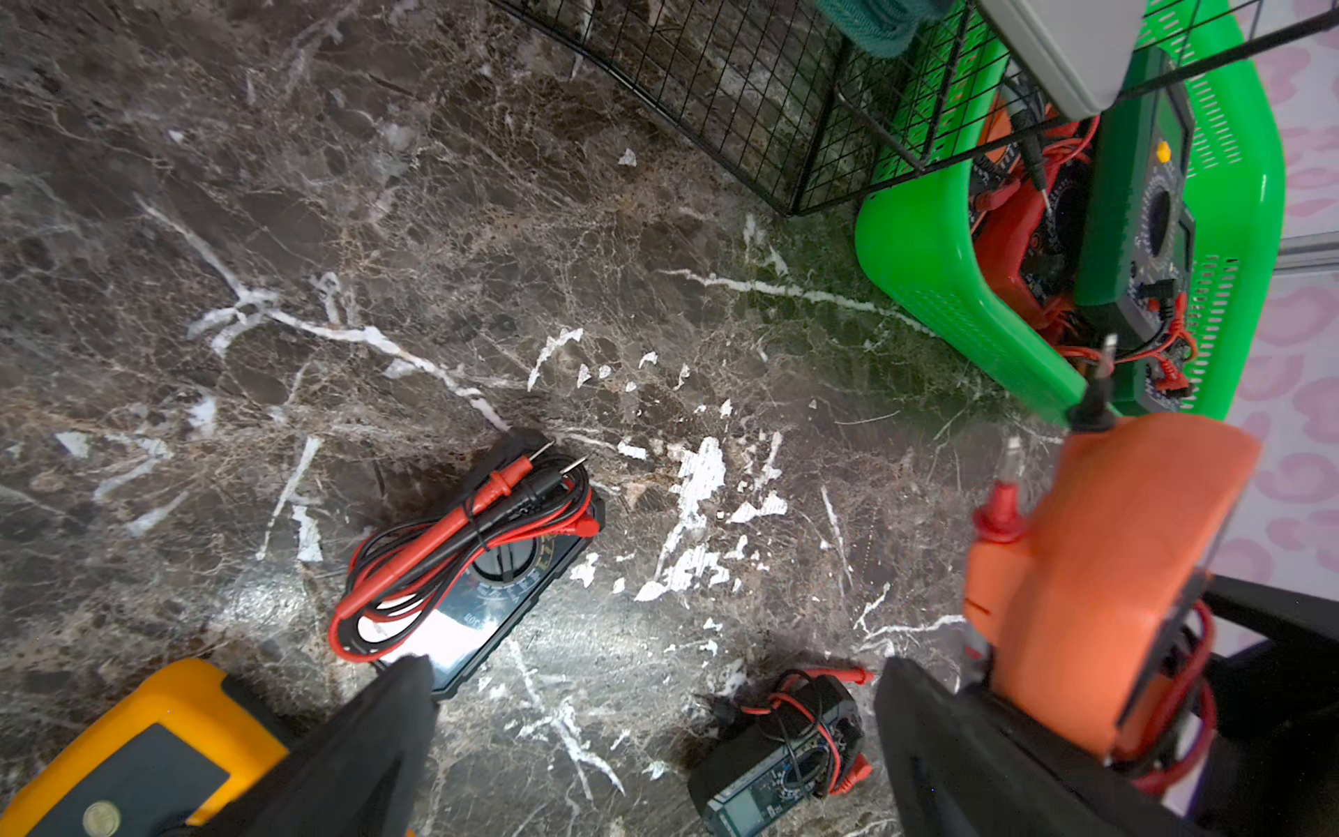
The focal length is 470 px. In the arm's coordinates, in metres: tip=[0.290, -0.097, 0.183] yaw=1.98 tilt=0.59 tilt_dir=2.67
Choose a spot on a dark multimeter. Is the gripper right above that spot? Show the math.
Dark multimeter: at (1132, 259)
Where the gripper would land: (526, 516)
Offset right in the picture ≈ 0.356 m
Offset up in the picture ≈ 0.118 m
Picture right, in the arm's axes = (cos(yaw), sin(yaw)) = (cos(1.98), sin(1.98)) = (-0.398, 0.917)
Picture up, in the arm's axes = (-sin(yaw), cos(yaw)) = (-0.917, -0.398)
Move = offset right × picture right + offset up × picture up = 0.356 × (-0.398, 0.917) + 0.118 × (-0.917, -0.398) = (-0.250, 0.279) m
Goal = tip + move = (0.290, -0.097) + (-0.250, 0.279) = (0.040, 0.182) m
Length of the move = √((-0.250)² + 0.279²) = 0.375 m
Lined up (within 0.02 m)? 0.375 ≥ 0.02, so no
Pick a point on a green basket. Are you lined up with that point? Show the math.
Green basket: at (913, 234)
Where the gripper would land: (526, 516)
Offset right in the picture ≈ 0.211 m
Offset up in the picture ≈ 0.127 m
Picture right, in the arm's axes = (cos(yaw), sin(yaw)) = (cos(1.98), sin(1.98)) = (-0.398, 0.917)
Picture up, in the arm's axes = (-sin(yaw), cos(yaw)) = (-0.917, -0.398)
Move = offset right × picture right + offset up × picture up = 0.211 × (-0.398, 0.917) + 0.127 × (-0.917, -0.398) = (-0.200, 0.143) m
Goal = tip + move = (0.290, -0.097) + (-0.200, 0.143) = (0.090, 0.046) m
Length of the move = √((-0.200)² + 0.143²) = 0.246 m
Lined up (within 0.02 m)? 0.246 ≥ 0.02, so no
